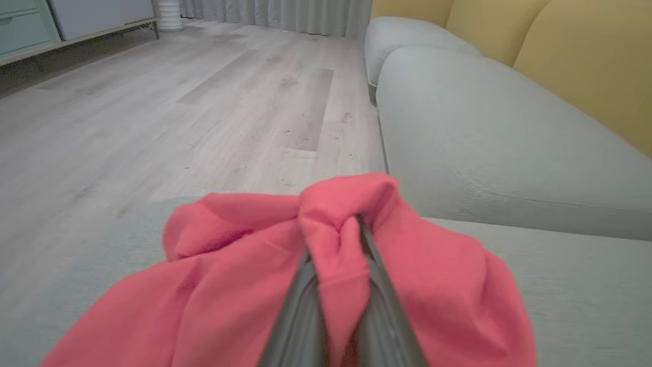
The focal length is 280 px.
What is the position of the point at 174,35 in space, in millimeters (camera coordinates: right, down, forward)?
(-1358, -1331, 2588)

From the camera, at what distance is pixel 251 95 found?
1.571m

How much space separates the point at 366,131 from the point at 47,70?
6.214 ft

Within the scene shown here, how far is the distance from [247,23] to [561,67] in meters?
3.216

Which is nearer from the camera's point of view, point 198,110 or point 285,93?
point 198,110

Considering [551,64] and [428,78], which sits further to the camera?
[551,64]

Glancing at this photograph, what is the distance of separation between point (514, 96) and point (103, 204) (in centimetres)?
120.7

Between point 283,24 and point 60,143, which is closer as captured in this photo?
point 60,143

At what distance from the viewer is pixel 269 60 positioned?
215.3cm

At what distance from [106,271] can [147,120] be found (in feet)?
3.971

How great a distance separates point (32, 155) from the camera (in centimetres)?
96.7

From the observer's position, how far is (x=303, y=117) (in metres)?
1.403

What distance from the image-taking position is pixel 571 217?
43.6 centimetres

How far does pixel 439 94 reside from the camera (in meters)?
0.748

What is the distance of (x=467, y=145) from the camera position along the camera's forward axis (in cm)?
53.6

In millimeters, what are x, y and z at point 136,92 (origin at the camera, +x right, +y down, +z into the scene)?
(-967, -465, 1470)

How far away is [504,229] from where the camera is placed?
333mm
